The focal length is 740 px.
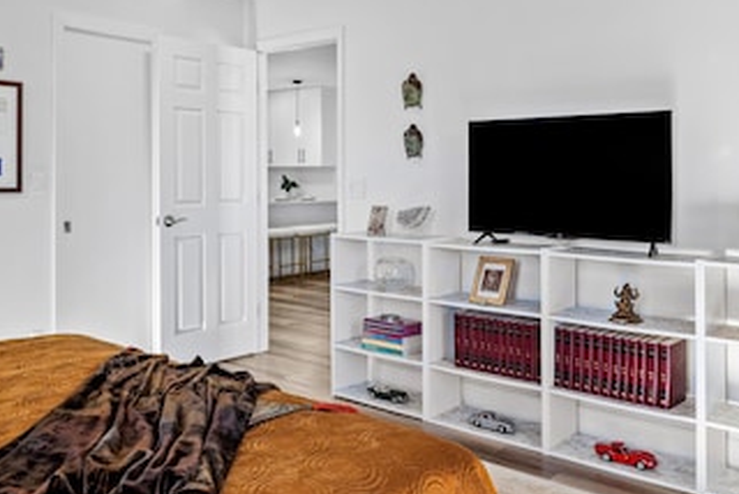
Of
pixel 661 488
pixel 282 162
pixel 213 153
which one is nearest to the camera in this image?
pixel 661 488

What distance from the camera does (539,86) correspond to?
12.1 feet

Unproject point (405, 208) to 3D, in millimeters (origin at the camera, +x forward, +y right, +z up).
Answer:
(4271, 204, 228)

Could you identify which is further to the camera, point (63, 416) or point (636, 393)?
point (636, 393)

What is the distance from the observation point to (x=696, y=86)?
10.5 feet

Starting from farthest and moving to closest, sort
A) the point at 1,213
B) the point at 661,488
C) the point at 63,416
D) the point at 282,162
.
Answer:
1. the point at 282,162
2. the point at 1,213
3. the point at 661,488
4. the point at 63,416

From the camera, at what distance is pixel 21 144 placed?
13.0 ft

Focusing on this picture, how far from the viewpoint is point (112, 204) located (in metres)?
4.60

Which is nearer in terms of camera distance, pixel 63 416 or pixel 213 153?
pixel 63 416

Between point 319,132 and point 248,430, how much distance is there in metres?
7.11

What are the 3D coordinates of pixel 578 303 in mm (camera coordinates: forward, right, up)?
(3624, 1009, -267)

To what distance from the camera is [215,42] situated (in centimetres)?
492

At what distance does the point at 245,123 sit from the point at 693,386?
126 inches

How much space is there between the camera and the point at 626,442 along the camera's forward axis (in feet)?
11.4

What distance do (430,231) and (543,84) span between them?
102cm

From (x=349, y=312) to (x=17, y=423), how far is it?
261 cm

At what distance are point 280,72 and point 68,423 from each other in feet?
23.9

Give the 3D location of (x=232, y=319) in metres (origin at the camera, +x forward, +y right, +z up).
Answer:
(4.96, -0.93, -0.48)

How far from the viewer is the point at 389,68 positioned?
429 cm

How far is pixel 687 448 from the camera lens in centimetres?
332

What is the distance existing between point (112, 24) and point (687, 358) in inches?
143

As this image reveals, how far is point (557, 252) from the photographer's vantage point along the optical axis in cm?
334

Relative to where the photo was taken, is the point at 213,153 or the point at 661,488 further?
the point at 213,153
